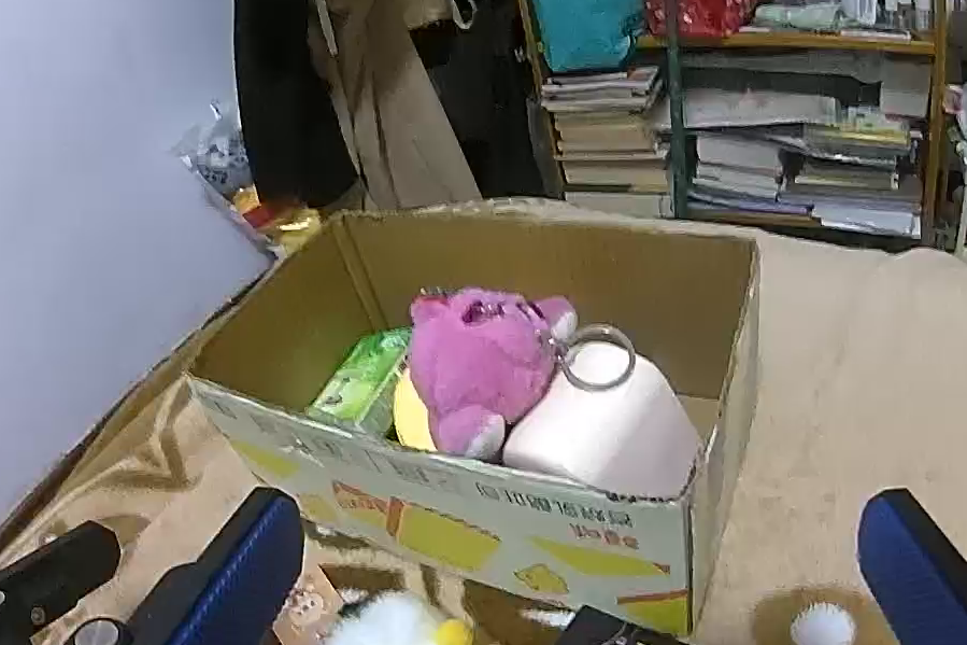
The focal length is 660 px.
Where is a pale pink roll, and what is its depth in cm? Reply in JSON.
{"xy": [607, 435], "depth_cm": 21.1}
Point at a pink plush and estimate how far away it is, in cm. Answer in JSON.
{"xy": [487, 365], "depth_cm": 21.0}
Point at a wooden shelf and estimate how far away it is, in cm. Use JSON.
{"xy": [844, 43], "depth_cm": 90.9}
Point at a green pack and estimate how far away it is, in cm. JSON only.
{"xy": [359, 383], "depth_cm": 35.3}
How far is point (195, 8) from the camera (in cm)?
103.8
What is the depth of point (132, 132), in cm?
100.0
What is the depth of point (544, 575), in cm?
26.1
